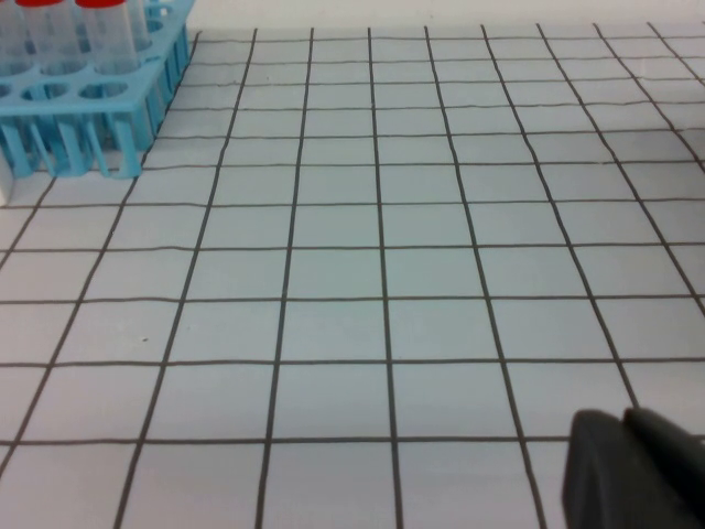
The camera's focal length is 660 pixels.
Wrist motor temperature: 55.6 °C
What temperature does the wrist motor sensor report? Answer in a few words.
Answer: 55.6 °C
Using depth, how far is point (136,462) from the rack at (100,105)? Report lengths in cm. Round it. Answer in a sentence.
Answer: My estimate is 20 cm.
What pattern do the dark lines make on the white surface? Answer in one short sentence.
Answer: The dark lines form a grid of squares.
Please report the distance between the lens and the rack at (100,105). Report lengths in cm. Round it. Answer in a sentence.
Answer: The depth is 35 cm.
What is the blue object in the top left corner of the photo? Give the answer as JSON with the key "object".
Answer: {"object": "test tube rack"}
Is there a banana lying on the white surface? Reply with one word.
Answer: No
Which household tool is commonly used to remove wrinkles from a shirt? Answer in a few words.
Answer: A clothes iron
